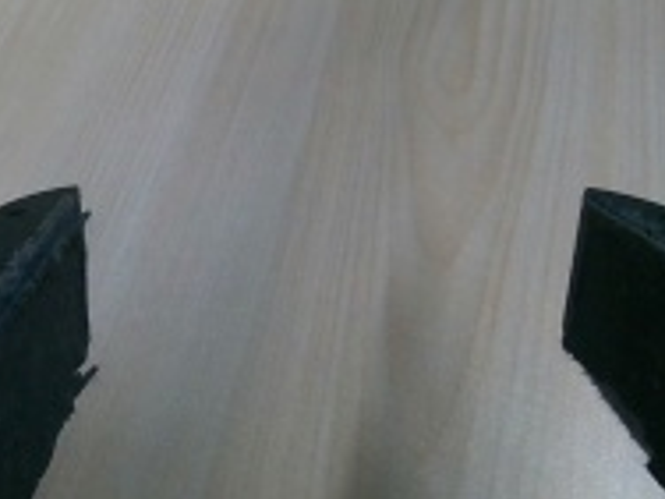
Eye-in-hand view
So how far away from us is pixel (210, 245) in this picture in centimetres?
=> ~17.8 cm
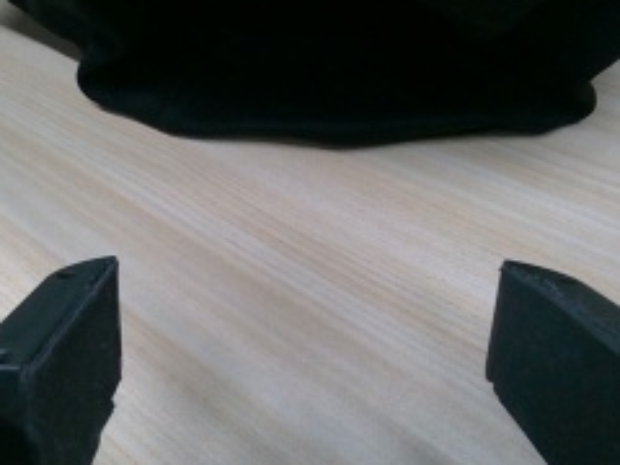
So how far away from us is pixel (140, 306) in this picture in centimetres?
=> ~14.4 cm
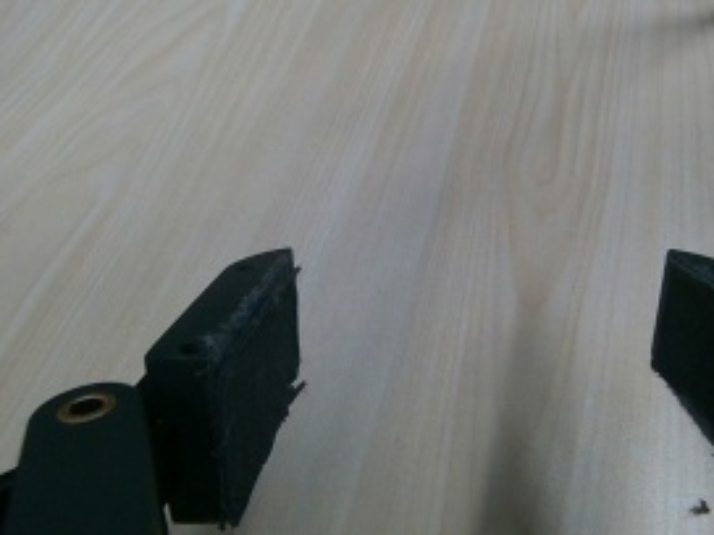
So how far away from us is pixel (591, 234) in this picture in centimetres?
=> ~18.1 cm
